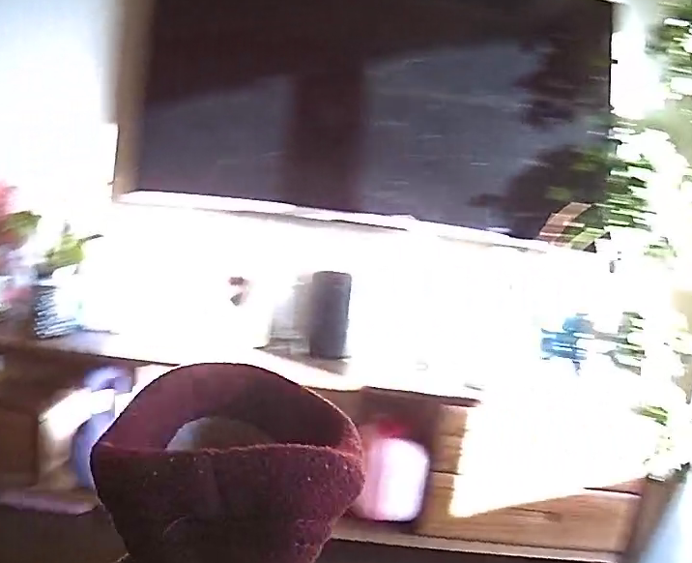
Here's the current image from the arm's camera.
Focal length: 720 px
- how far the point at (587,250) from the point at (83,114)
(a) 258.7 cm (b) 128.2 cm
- b
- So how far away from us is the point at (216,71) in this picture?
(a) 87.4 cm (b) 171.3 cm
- b
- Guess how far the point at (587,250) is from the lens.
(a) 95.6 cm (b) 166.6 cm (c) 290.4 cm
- b
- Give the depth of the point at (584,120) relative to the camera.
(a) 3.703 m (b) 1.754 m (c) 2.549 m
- b
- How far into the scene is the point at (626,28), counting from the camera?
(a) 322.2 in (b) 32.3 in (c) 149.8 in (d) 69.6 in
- d
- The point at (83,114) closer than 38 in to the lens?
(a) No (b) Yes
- a
